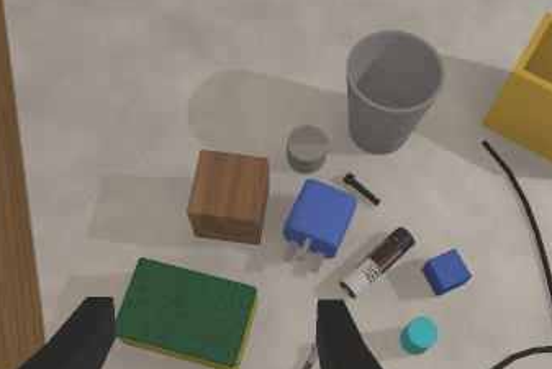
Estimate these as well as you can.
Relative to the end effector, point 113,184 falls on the left.
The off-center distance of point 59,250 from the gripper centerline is 15.1 cm to the left.
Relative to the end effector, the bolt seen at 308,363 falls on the right.
